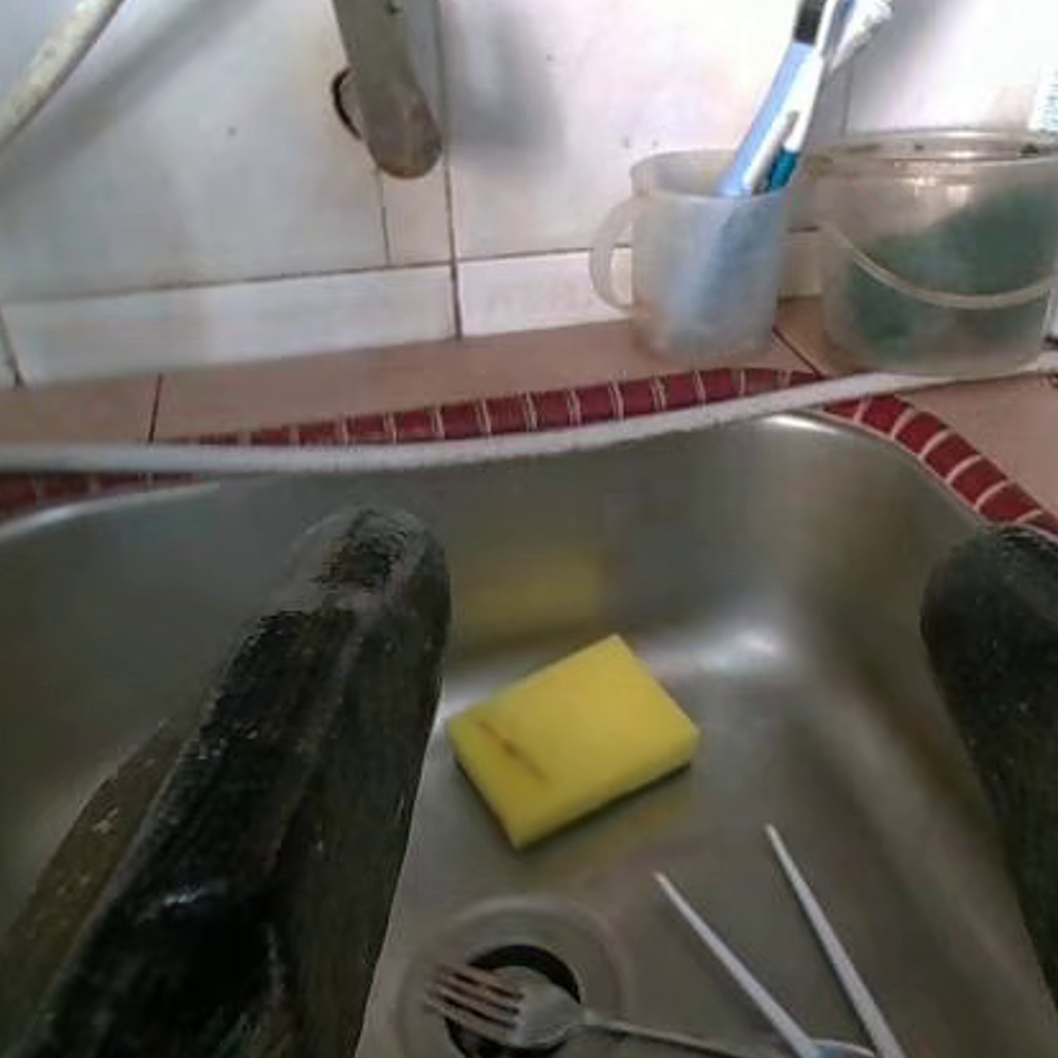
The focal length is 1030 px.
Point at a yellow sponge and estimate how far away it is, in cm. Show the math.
Location: (571, 737)
Opposite edges: (473, 788), (665, 692)
Size in the image = √((665 − 473)² + (788 − 692)²) = 215 px
True size ≈ 9.6 cm
Distance from the camera = focal length × true size / size in the image = 1030 × 9.6 / 215 = 46.0 cm
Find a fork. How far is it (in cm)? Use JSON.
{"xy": [535, 1010], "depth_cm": 38.5}
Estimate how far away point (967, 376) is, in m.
0.45
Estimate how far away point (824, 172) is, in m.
0.43
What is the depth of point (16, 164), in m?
0.39
